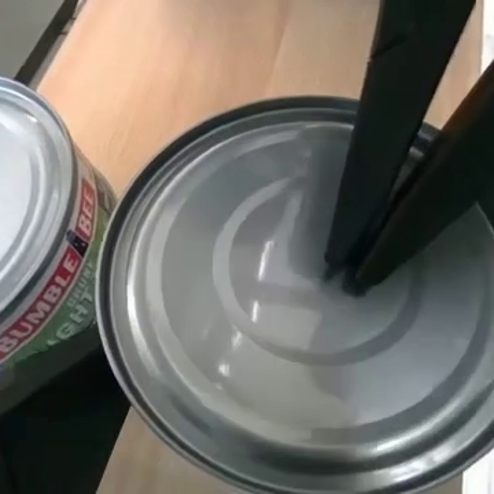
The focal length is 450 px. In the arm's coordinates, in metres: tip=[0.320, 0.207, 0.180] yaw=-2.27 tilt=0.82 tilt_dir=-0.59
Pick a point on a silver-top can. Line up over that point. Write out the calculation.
Silver-top can: pixel (239, 316)
Where the gripper would land: (313, 329)
Error right in the picture ≈ -0.014 m
Error up in the picture ≈ -0.004 m
Picture right, in the arm's axes = (cos(yaw), sin(yaw)) = (cos(-2.27), sin(-2.27)) = (-0.644, -0.765)
Picture up, in the arm's axes = (-sin(yaw), cos(yaw)) = (0.765, -0.644)
Move = error right * picture right + error up * picture up = -0.014 * (-0.644, -0.765) + (-0.004) * (0.765, -0.644) = (0.006, 0.013) m
Target = tip + move = (0.320, 0.207) + (0.006, 0.013) = (0.326, 0.220) m
Length of the move = sqrt(0.006^2 + 0.013^2) = 0.014 m
Lined up to begin with (within 0.02 m)? 0.014 < 0.02, so yes
